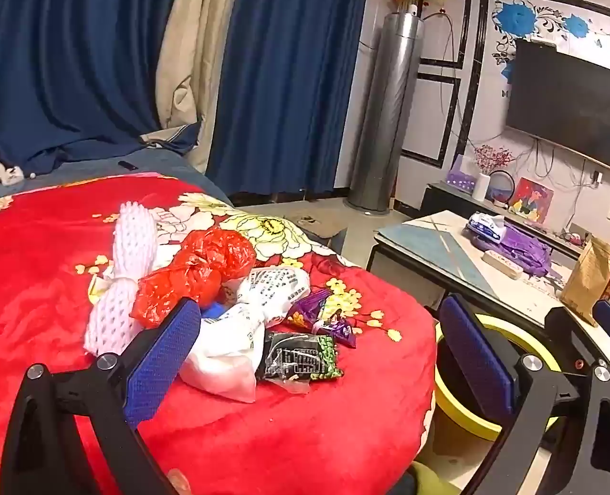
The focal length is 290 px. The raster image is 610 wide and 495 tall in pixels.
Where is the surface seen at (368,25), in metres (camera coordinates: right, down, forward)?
(0.551, -1.952, 2.010)

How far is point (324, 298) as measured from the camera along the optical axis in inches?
11.73

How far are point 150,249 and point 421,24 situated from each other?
2.711 meters

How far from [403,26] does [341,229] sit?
1860mm

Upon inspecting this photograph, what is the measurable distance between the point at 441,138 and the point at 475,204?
0.827 metres

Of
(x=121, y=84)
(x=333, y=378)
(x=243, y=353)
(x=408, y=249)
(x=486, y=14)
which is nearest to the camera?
(x=243, y=353)

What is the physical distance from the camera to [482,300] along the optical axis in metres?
0.734

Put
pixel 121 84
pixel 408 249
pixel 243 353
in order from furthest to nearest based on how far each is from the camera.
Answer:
pixel 121 84 → pixel 408 249 → pixel 243 353

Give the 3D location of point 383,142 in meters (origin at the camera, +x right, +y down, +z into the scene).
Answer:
(0.658, -0.874, 2.297)

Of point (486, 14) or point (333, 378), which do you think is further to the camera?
point (486, 14)

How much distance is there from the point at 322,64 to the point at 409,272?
1.833 meters

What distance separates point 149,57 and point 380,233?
153.0 centimetres

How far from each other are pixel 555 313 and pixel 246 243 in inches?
10.75

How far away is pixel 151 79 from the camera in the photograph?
1287 millimetres

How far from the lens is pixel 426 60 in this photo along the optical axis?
2.095 meters

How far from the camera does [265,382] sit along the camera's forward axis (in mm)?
231

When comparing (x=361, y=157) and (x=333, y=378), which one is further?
(x=361, y=157)

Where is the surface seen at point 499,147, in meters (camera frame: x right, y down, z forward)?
(1.524, -0.757, 1.844)

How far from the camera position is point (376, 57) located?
2166mm

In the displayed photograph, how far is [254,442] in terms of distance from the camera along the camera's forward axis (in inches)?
7.00

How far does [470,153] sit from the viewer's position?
2.044 metres

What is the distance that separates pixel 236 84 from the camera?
164.1 centimetres

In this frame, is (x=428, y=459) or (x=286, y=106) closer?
(x=428, y=459)
